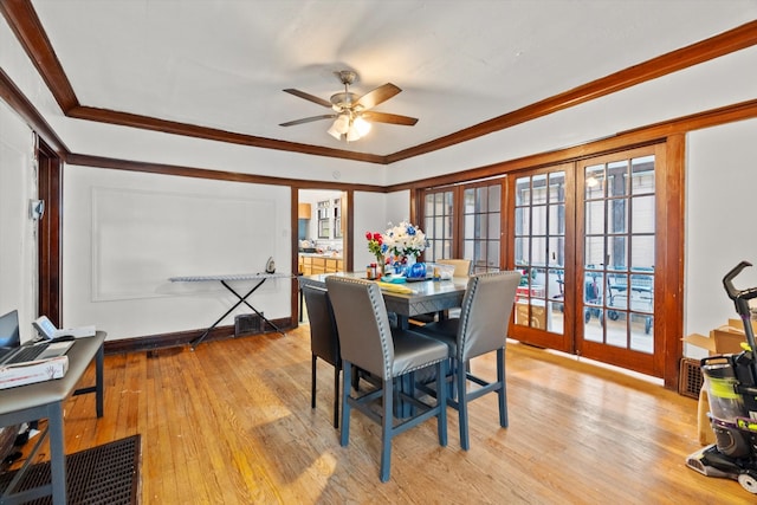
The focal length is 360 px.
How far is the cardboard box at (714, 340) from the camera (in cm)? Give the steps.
Opposite edges: (683, 342), (745, 336)
Actual span ≈ 39.6 cm
Apparent span = √((745 − 683)² + (342 − 336)²) = 62 px
Distance from the camera = focal length × actual span ÷ apparent span = 360 × 39.6 ÷ 62 = 229.9 cm
